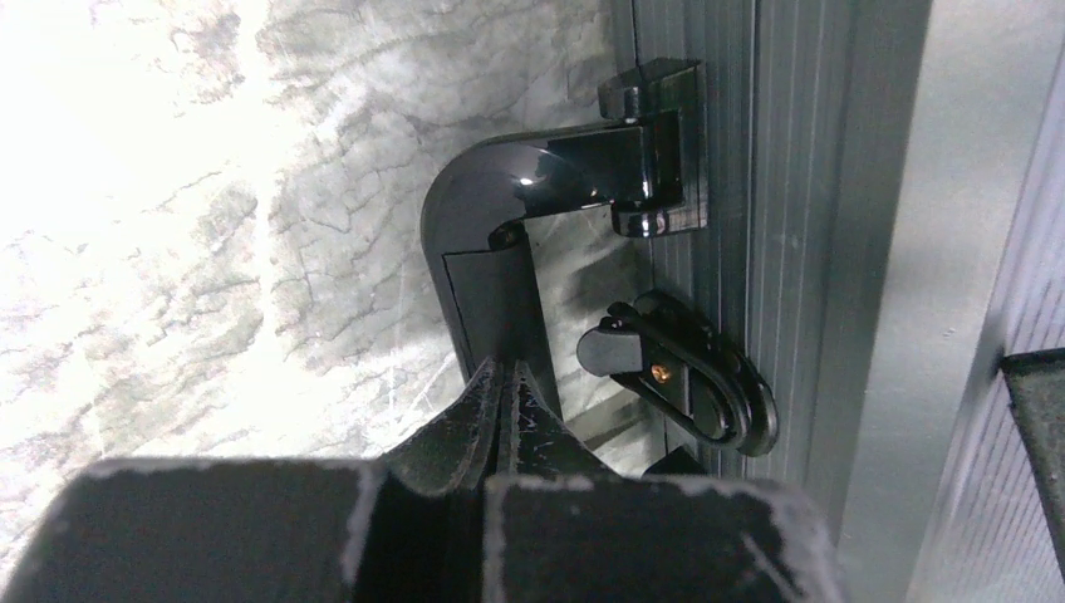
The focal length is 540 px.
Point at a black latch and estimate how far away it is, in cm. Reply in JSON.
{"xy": [656, 346], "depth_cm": 15.0}
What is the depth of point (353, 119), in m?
0.13
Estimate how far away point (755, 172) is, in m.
0.10
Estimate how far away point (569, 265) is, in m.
0.17
